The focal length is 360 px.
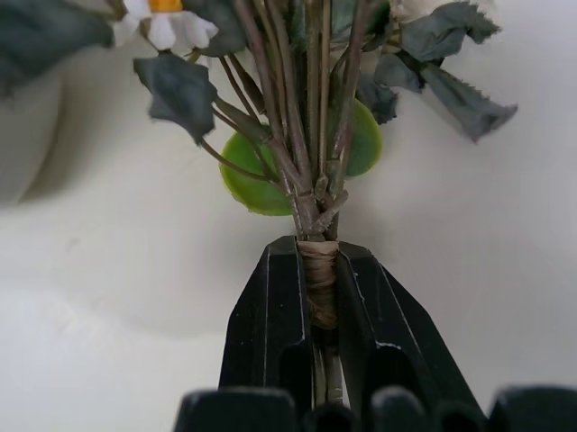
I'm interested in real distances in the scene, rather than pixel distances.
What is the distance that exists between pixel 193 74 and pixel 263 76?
1.8 cm

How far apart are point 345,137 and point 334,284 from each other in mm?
37

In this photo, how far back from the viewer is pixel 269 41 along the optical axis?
0.083 m

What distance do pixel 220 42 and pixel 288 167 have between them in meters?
0.033

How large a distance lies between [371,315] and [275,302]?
1.8 centimetres

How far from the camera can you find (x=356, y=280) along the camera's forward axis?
2.93 inches

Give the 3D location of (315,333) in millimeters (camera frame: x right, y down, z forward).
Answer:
(8, 28, 85)

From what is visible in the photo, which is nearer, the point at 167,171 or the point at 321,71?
the point at 321,71

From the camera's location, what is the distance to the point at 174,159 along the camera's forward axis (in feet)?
0.397

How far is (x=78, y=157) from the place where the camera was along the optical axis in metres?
0.121

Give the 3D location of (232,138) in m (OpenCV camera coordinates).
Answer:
(-0.015, -0.023, 0.105)

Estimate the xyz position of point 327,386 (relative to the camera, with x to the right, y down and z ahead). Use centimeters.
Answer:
(1.1, 4.2, 8.7)

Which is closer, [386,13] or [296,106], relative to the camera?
[296,106]

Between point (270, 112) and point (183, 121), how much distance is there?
0.87 inches

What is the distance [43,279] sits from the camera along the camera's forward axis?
119 mm

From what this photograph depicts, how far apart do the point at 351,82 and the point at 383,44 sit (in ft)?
0.122

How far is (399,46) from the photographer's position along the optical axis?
0.113m

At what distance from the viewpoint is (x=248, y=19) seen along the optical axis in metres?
0.081

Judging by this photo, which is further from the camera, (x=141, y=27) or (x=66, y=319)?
(x=66, y=319)

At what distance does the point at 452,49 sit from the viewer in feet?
0.377

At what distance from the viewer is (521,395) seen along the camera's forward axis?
5.0 cm
